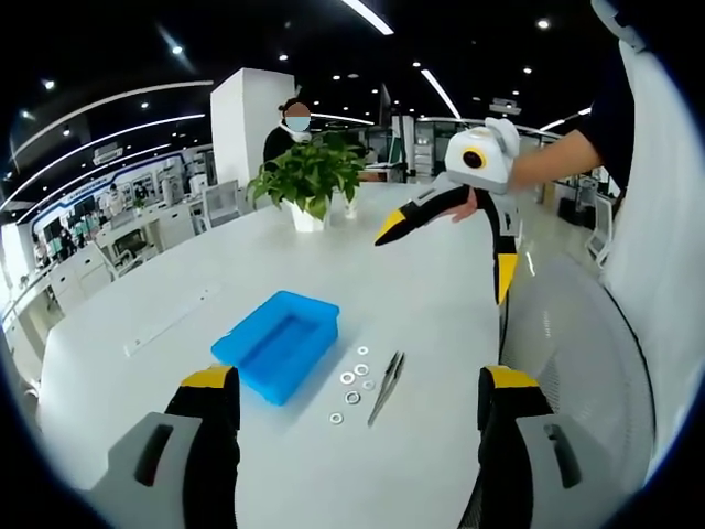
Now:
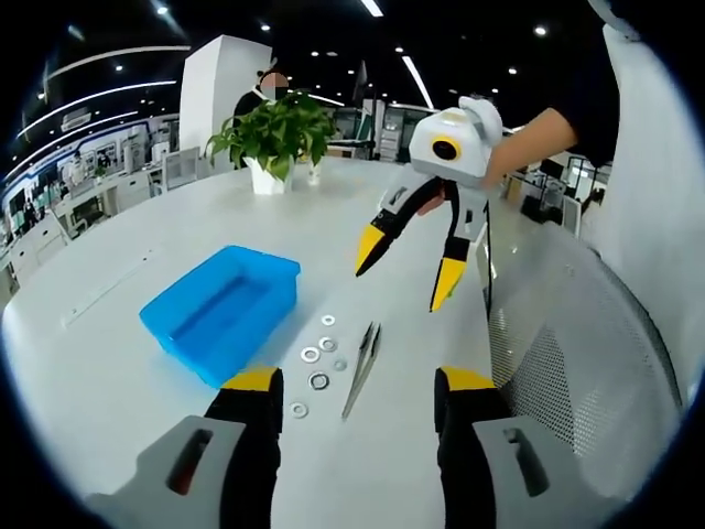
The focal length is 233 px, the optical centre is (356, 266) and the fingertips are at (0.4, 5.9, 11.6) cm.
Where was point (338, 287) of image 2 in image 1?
[372, 321]
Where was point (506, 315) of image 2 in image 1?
[518, 337]
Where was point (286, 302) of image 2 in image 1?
[330, 338]
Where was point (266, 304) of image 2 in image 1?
[313, 340]
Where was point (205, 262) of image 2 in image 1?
[261, 306]
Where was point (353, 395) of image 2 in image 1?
[377, 408]
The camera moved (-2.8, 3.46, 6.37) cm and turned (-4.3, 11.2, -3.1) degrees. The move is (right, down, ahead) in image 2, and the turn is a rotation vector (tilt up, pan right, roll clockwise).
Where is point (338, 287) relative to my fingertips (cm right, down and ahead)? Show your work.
In image 1: (372, 321)
Lens distortion: too large to triangulate
Estimated depth ≈ 32.0 cm
Right of the camera = (x - centre x) × depth / focal length = (338 - 356) × 32.0 / 233 = -2.5 cm
Down from the camera = (y - centre y) × depth / focal length = (287 - 266) × 32.0 / 233 = 2.9 cm
Offset = (right, down, depth) - fingertips = (-2.5, 2.9, 32.0) - (0.4, 5.9, 11.6) = (-2.9, -3.0, 20.4) cm
Is that point where the fingertips would close? no
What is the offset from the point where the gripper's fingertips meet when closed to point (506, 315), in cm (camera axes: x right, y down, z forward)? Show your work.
In image 1: (518, 337)
Lens distortion: too large to triangulate
Estimated depth ≈ 28.0 cm
Right of the camera ≈ 21.5 cm
Down from the camera ≈ 7.1 cm
Offset = (right, down, depth) - fingertips = (21.5, 7.1, 28.0) - (0.4, 5.9, 11.6) = (21.1, 1.2, 16.4) cm
Is that point where the fingertips would close? no
